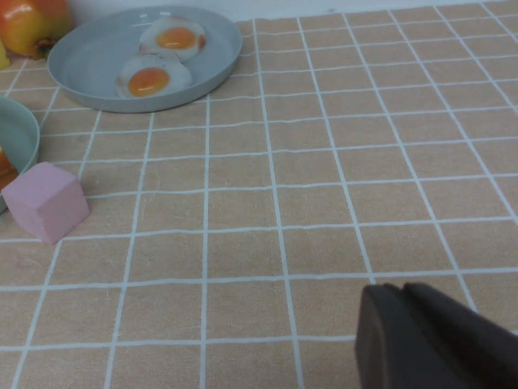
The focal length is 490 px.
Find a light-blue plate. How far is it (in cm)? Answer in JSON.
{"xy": [91, 53], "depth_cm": 51.1}
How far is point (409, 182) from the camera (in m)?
0.335
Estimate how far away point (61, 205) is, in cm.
31.2
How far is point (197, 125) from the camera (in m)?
0.406
